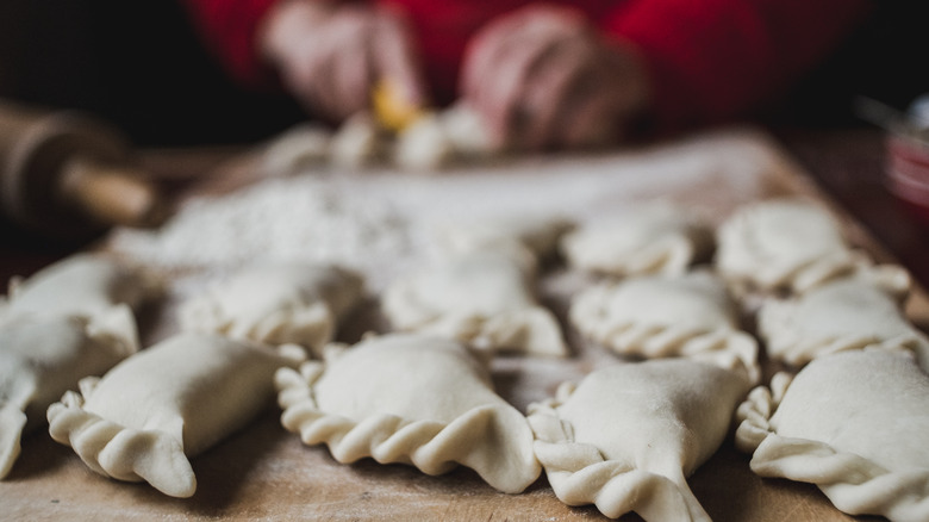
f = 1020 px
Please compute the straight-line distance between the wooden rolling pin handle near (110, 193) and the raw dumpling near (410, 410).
22.9 centimeters
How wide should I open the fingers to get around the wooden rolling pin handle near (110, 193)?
2.9 centimeters
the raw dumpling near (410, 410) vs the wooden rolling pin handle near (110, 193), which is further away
The wooden rolling pin handle
